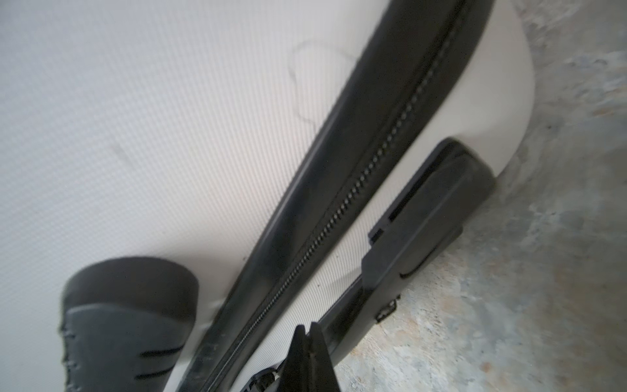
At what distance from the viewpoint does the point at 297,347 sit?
0.254 feet

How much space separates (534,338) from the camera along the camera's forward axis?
0.099 meters

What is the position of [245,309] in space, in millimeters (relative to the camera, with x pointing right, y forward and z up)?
(-24, 93, -39)

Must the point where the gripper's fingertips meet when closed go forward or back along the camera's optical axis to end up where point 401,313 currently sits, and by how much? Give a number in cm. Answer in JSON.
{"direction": "forward", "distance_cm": 5.7}

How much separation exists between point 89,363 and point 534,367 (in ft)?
0.562

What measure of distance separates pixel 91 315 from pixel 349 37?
3.49 inches

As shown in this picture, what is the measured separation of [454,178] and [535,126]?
0.089 metres

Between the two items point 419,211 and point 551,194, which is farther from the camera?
point 551,194

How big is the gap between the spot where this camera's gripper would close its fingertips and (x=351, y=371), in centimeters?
11.8

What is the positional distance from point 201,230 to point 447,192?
0.073 metres

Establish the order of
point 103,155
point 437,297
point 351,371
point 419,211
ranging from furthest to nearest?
1. point 351,371
2. point 437,297
3. point 419,211
4. point 103,155

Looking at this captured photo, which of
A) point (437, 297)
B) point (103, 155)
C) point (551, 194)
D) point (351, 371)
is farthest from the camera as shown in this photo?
point (351, 371)

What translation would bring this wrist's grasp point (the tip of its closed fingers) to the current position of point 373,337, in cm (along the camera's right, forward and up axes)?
(5.5, 7.2, -3.9)

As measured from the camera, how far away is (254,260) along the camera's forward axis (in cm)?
7.6

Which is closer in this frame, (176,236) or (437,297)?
(176,236)

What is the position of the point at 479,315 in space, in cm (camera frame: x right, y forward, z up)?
(9.4, 11.6, -5.1)

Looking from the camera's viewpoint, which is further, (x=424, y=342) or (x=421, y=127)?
(x=424, y=342)

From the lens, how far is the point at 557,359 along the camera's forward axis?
0.302ft

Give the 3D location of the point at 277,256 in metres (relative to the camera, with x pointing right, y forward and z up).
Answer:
(-0.009, 0.078, -0.015)

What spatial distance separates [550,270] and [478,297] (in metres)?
0.032

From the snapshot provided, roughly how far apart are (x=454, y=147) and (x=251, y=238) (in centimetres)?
6.9

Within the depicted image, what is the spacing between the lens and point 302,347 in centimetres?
7.7

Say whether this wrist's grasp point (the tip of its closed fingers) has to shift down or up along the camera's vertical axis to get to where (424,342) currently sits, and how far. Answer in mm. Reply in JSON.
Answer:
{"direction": "down", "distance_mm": 26}

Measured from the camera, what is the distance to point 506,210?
0.113 m

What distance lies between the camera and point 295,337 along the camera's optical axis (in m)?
0.083

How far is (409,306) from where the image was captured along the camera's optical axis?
0.147 meters

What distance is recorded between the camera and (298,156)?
0.197 feet
